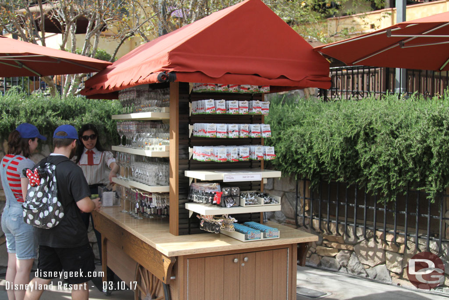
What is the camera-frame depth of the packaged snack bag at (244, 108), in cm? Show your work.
Edges: (243, 100), (243, 114)
Real size across the line of sight: about 11.9 cm
Size in the image = 114 - 100 = 14 px
Focal length: about 440 px
Distance = focal length * real size / size in the image = 440 * 11.9 / 14 = 374.0 cm
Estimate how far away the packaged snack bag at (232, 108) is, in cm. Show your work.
Edges: (232, 100), (232, 114)
Real size across the line of sight: about 11.9 cm
Size in the image = 114 - 100 = 14 px
Distance = focal length * real size / size in the image = 440 * 11.9 / 14 = 374.0 cm
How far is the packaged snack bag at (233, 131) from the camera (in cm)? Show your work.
Edges: (233, 123), (233, 138)
Real size across the line of sight: about 12.2 cm
Size in the image = 138 - 123 = 15 px
Distance = focal length * real size / size in the image = 440 * 12.2 / 15 = 357.9 cm
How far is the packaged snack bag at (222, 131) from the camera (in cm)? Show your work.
Edges: (221, 123), (221, 137)
Real size across the line of sight: about 12.0 cm
Size in the image = 137 - 123 = 14 px
Distance = focal length * real size / size in the image = 440 * 12.0 / 14 = 377.1 cm
